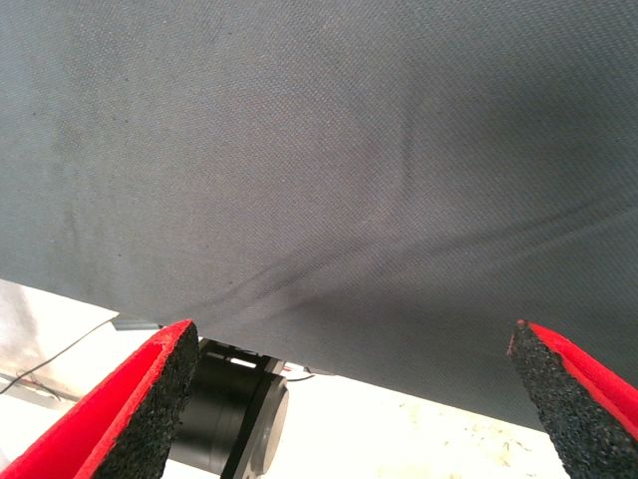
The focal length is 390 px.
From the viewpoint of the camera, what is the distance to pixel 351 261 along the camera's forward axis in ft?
0.422

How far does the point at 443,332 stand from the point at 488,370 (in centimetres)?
2.2

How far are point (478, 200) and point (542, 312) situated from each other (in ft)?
0.143

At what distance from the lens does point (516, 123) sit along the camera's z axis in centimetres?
9.7

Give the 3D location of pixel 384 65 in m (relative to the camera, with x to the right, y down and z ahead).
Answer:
(0.016, -0.046, 0.098)

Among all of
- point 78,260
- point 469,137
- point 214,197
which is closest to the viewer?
point 469,137

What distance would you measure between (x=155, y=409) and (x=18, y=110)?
12.2 centimetres

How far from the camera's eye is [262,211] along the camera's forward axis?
12.7cm

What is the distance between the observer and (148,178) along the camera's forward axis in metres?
0.131

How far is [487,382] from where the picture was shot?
5.40 inches

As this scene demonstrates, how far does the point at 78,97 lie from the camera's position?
12.3cm

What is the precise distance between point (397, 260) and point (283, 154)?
49 mm

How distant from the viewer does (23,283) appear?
17.5 centimetres

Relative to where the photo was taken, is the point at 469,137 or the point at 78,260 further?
the point at 78,260

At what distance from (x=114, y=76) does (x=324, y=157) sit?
69mm

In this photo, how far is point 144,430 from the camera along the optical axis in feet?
0.226

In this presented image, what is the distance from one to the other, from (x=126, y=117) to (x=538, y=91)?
0.391ft

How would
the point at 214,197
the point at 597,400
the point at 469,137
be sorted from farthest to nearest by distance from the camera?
the point at 214,197
the point at 469,137
the point at 597,400

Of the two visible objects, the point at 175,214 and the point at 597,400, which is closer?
the point at 597,400

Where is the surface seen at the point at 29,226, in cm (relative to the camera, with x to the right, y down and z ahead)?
(-12.1, -0.9, 15.7)

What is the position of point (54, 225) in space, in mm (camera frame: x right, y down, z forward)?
(-108, -9, 153)

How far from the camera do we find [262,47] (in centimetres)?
10.2

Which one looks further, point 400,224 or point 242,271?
point 242,271
